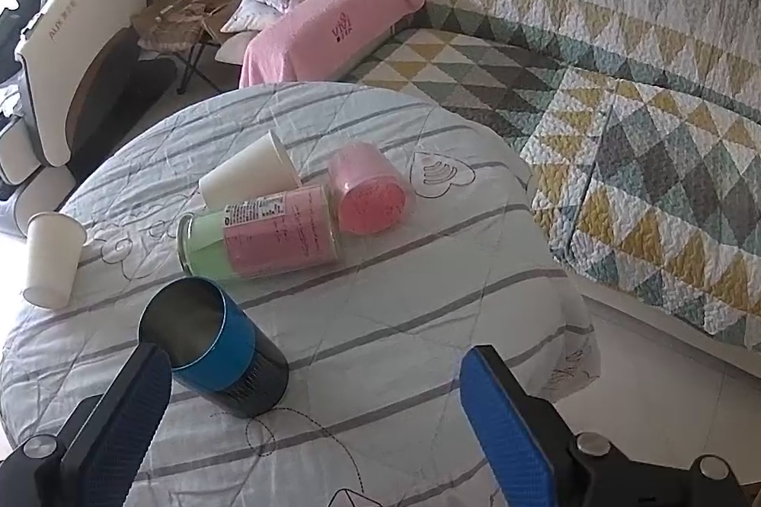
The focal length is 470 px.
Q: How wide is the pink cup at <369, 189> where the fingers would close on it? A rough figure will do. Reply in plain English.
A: 0.06 meters or so.
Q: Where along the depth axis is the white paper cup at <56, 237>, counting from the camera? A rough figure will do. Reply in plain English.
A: Looks like 0.45 meters.
